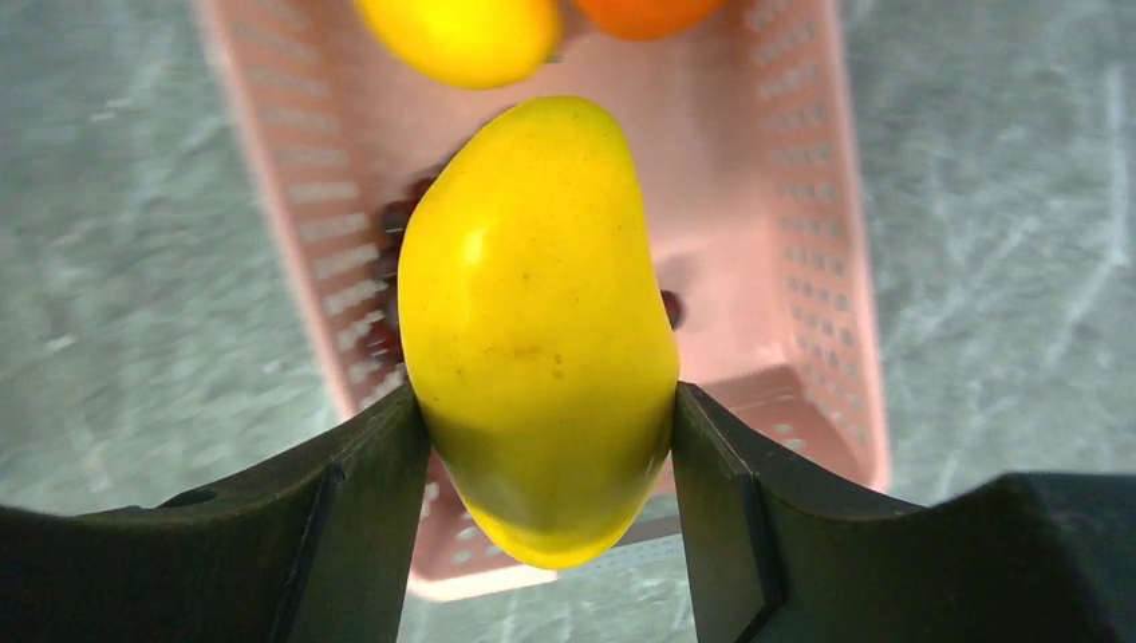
Query: Is the yellow oblong fruit at pixel (536, 322) narrow enough for gripper fingers that max out at 1 inch?
a. Yes
b. No
Result: b.
Query: Direction check: does moving the yellow oblong fruit at pixel (536, 322) to the pink basket at pixel (805, 201) mean going left or right in the image?
a. right
b. left
Result: a.
Query: I need the image direction: is the pink basket at pixel (805, 201) up or down from the yellow oblong fruit at pixel (536, 322) in this shot?
a. down
b. up
Result: b.
Query: i need to know: does the yellow oblong fruit at pixel (536, 322) go farther from the camera or closer to the camera when it's moved to the pink basket at pixel (805, 201)?
a. closer
b. farther
Result: b.
